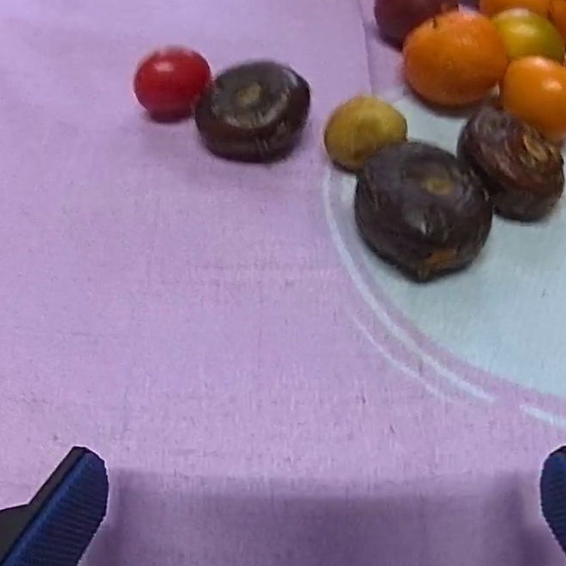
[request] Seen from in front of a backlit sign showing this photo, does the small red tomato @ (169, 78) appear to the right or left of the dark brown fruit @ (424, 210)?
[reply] Left.
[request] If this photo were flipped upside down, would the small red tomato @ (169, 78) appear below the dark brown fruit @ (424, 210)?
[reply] Yes.
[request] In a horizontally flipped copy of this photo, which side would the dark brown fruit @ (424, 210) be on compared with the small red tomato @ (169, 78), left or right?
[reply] Left.
